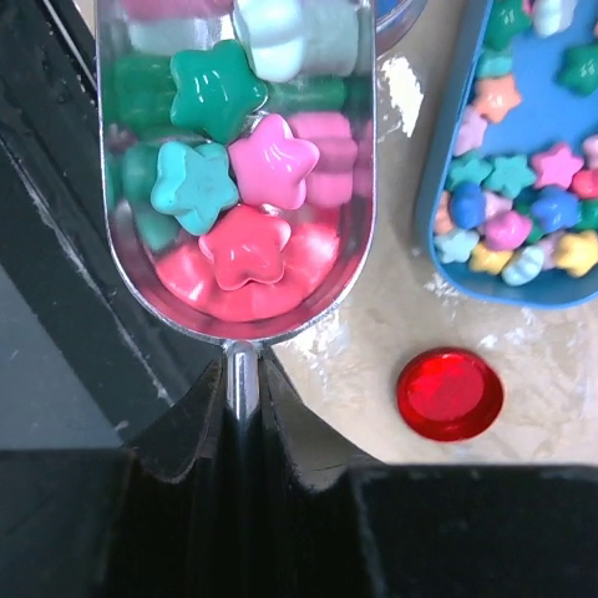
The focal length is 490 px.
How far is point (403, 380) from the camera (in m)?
0.309
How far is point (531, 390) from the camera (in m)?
0.311
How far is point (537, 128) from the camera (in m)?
0.251
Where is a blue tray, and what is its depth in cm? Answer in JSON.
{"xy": [552, 115], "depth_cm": 24.8}
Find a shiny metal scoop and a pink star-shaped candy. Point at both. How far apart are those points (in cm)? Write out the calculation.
Shiny metal scoop: at (120, 34), depth ≈ 10.9 cm
Pink star-shaped candy: at (272, 162), depth ≈ 11.2 cm
Difference across the image ≈ 4.4 cm
Depth difference = 11.2 − 10.9 = 0.3 cm
Distance = √(difference across the image² + depth difference²) = √(4.4² + 0.3²) = 4.4 cm
